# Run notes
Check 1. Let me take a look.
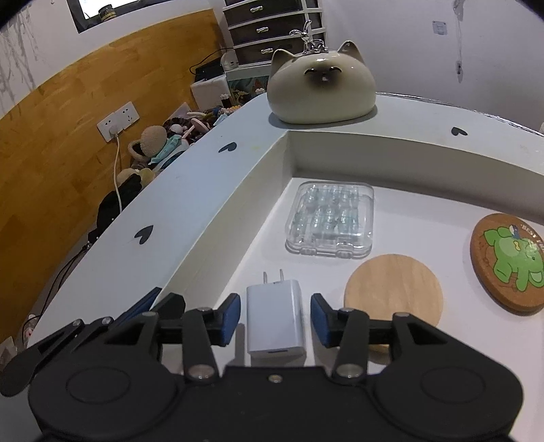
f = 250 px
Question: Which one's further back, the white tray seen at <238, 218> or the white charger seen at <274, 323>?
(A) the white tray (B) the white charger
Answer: (A) the white tray

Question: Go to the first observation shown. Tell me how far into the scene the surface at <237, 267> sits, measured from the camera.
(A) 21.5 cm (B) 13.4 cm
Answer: (A) 21.5 cm

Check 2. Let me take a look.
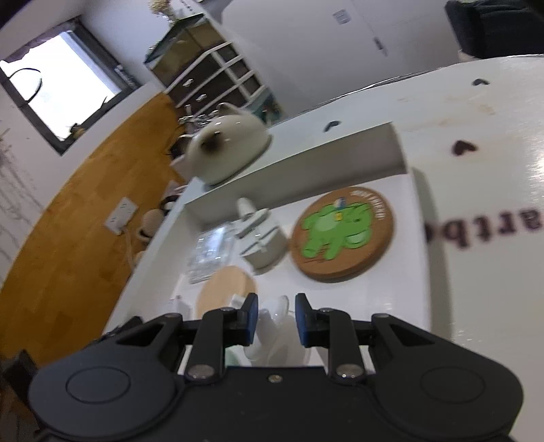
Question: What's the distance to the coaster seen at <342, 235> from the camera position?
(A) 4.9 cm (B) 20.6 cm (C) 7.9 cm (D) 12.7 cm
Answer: (B) 20.6 cm

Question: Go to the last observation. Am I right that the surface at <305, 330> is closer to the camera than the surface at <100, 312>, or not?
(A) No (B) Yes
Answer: (B) Yes

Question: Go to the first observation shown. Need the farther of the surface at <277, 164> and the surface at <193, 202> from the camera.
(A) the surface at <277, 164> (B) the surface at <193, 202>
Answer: (B) the surface at <193, 202>

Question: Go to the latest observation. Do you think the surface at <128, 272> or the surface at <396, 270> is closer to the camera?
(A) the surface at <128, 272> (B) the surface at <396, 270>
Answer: (B) the surface at <396, 270>

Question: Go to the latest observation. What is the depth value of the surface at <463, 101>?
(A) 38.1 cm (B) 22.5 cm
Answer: (B) 22.5 cm

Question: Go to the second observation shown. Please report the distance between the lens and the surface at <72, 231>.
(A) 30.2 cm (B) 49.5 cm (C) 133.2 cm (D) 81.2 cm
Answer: (D) 81.2 cm

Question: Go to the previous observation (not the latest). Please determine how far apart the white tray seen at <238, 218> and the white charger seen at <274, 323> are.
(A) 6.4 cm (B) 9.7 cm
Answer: (B) 9.7 cm

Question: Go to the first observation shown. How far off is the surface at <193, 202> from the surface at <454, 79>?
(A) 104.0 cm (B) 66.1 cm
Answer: (A) 104.0 cm

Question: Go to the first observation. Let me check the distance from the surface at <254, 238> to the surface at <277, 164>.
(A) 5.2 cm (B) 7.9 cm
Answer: (B) 7.9 cm

